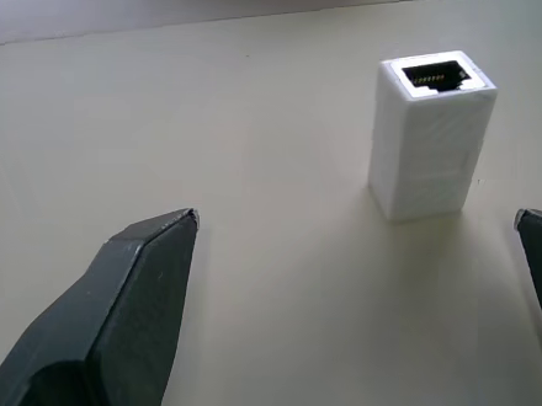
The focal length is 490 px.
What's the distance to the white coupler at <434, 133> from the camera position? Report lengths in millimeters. It's about 99 millimeters away.
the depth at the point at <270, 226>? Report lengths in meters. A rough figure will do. Its depth is about 0.12 meters.
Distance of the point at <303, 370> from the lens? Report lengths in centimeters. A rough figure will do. It's 9 centimeters away.
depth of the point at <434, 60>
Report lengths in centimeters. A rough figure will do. About 10 centimeters from the camera.
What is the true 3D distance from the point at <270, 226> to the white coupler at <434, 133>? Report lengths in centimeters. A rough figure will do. The distance is about 5 centimeters.
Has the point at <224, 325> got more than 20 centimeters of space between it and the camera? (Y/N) N
